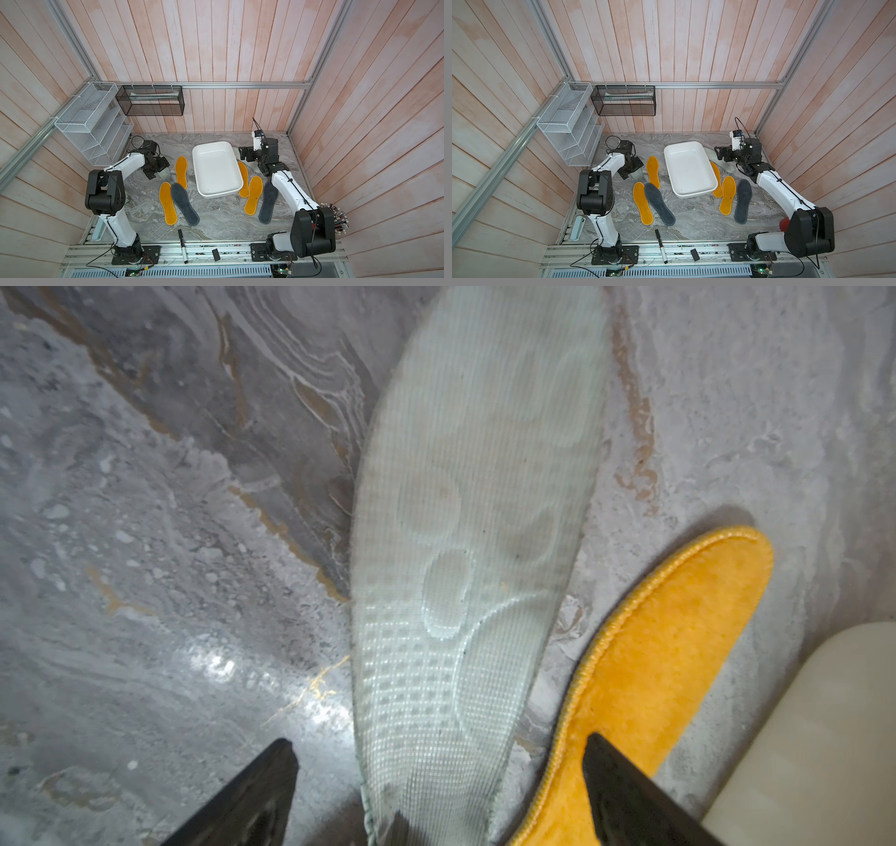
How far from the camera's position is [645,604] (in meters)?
0.140

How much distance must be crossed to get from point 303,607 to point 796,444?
0.734 feet

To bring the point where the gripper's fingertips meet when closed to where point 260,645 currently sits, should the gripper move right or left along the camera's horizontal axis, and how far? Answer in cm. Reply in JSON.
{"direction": "left", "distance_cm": 6.3}

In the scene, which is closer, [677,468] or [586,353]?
[586,353]

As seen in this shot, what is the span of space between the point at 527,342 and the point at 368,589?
0.315ft

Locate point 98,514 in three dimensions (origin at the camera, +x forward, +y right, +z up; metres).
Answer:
(0.090, -0.098, 0.016)

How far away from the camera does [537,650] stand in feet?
0.450

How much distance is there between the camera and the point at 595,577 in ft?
0.449

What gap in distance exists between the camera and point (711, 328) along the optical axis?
0.120 m

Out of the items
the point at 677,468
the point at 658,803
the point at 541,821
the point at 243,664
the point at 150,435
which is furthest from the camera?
the point at 541,821

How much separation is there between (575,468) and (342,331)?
91 millimetres

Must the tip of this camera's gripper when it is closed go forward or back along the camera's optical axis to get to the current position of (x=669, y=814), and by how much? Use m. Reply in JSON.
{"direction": "back", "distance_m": 0.031}

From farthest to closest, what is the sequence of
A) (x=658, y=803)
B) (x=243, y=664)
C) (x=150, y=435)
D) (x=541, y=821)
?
(x=541, y=821), (x=243, y=664), (x=150, y=435), (x=658, y=803)

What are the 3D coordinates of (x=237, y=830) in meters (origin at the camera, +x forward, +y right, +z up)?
(0.066, -0.043, -0.051)

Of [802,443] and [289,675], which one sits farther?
[802,443]

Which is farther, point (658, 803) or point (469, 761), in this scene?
point (469, 761)

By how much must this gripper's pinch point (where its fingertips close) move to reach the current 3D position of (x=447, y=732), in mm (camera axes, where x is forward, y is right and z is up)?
(36, 3, -12)

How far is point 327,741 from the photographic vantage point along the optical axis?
125 mm

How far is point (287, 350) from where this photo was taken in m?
0.091

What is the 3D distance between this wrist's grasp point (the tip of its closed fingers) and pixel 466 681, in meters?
0.036

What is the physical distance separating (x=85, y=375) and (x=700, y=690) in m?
0.261

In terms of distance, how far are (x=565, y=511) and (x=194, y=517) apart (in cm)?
12.8

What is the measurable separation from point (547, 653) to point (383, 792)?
91mm

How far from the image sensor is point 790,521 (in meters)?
0.155

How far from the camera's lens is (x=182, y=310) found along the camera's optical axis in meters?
0.083

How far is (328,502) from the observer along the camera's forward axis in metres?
0.104

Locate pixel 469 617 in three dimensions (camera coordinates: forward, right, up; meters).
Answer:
(0.123, 0.012, -0.016)
